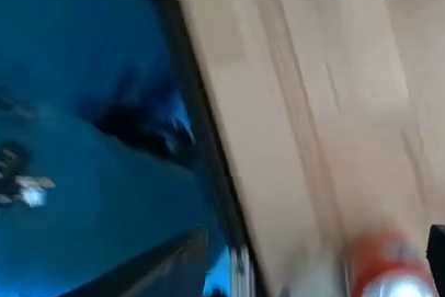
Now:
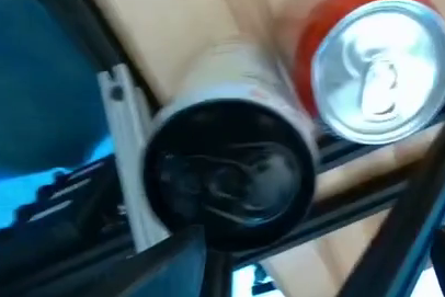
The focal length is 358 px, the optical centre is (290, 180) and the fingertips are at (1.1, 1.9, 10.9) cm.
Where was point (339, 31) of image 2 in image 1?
[377, 284]
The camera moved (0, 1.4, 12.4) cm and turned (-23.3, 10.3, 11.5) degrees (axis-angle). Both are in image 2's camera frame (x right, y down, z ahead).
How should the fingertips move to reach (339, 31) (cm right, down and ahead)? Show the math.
Same point in image 1: (377, 284)
Lens distortion: small
Without the rotation = (377, 284) rotated by (23.3, -10.3, -11.5) degrees = (313, 123)
Parallax in y = 123 − 31 = 92 px
Pixels from centre = 123 − 180 = -57 px
Depth = (focal length × move down − pixels from centre × move ahead) / parallax = (358 × 1.4 − (-57) × 12.4) / 92 = (501.2 − (-706.8)) / 92 = 1208 / 92 = 13.1 cm
Right of the camera = (x − centre x) × depth / focal length = (339 − 290) × 13.1 / 358 = 1.8 cm
Down from the camera = (y − centre y) × depth / focal length = (31 − 180) × 13.1 / 358 = -5.5 cm
Offset = (right, down, depth) − fingertips = (1.8, -5.5, 13.1) − (1.1, 1.9, 10.9) = (0.7, -7.4, 2.2) cm
Is that point where the fingertips would close? no
